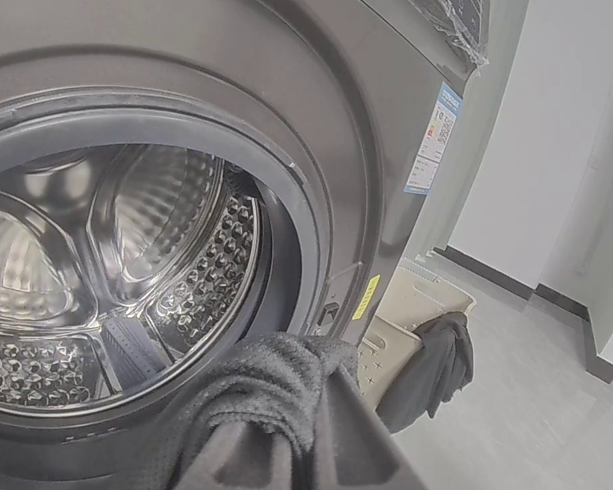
Distance between the drum near 67,260 and the point at 560,29 please
No need to be exact. -> approximately 2827 mm
how far between the point at 547,252 and the point at 475,55
No need to be exact. -> approximately 2305 mm
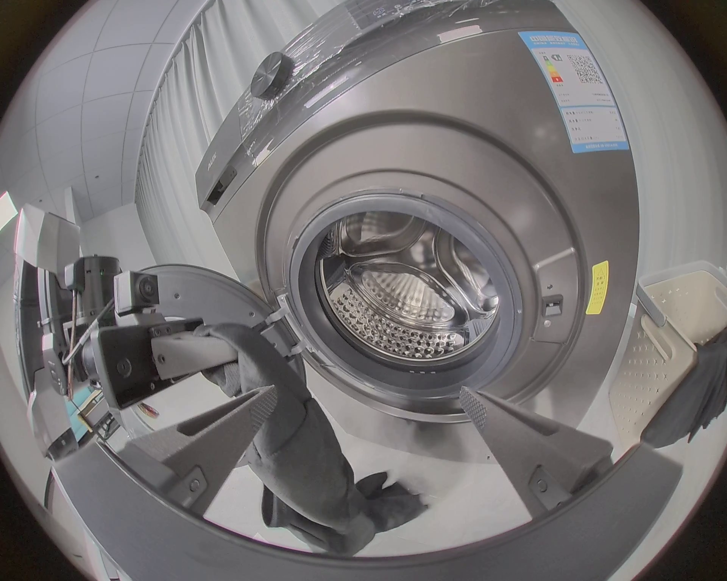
Distance between the point at 349,347 and the point at 364,371 please
No need to be exact. -> approximately 60 mm
how far between the point at 222,184 and the point at 243,217
No need to be exact. -> approximately 77 mm
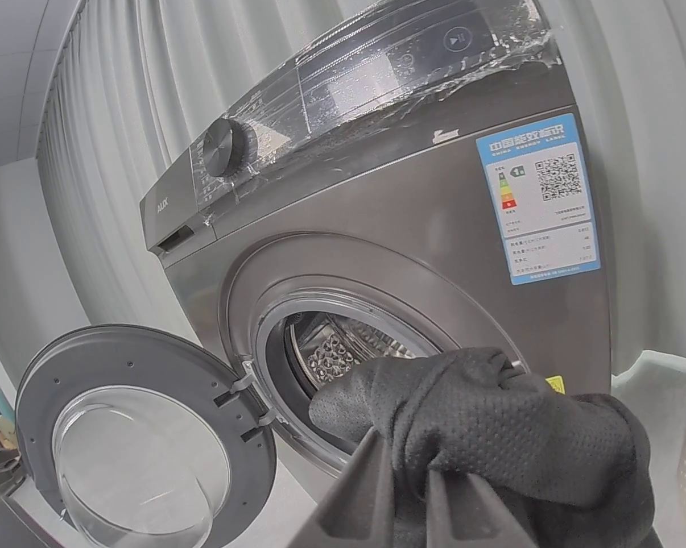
Distance between the point at 665,237 and the point at 443,211 please
No need to be exact. -> approximately 791 mm
how far between the point at 379,422 and the point at 529,121
No need to be exact. -> approximately 196 mm
